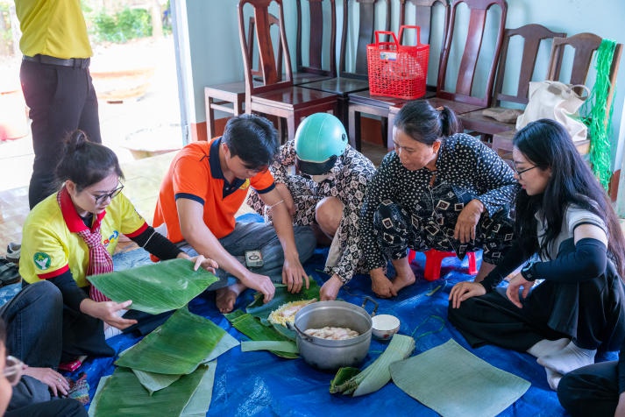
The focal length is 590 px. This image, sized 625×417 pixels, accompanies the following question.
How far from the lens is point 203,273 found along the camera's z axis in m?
1.92

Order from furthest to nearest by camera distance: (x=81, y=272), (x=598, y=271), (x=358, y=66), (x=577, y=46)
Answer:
(x=358, y=66)
(x=577, y=46)
(x=81, y=272)
(x=598, y=271)

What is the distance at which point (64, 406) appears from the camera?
55.9 inches

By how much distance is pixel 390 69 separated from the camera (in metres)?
3.41

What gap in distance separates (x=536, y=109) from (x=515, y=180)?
0.81 meters

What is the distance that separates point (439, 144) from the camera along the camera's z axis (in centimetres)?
209

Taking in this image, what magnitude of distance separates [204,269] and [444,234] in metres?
0.91

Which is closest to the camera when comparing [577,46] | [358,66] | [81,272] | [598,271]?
[598,271]

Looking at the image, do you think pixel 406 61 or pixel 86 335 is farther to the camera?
pixel 406 61

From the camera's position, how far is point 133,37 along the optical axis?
18.8 ft

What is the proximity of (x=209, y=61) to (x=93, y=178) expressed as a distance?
8.82 feet

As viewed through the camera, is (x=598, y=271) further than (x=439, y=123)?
No

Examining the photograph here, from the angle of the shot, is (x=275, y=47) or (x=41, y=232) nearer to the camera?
(x=41, y=232)

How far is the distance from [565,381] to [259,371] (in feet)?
2.96

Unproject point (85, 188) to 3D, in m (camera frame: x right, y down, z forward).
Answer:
(-0.67, -0.06, 1.75)

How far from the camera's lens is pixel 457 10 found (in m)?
3.52

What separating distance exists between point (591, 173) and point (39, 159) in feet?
7.61

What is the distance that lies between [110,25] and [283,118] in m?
2.23

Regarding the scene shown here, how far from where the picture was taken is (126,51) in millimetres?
5895

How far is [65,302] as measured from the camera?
181 cm

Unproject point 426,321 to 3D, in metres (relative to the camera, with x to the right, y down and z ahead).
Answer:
(0.41, 0.41, 2.14)

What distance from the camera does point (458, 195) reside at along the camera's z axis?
2.17 meters

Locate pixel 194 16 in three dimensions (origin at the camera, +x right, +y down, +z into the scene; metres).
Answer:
(-0.81, -1.32, 4.07)
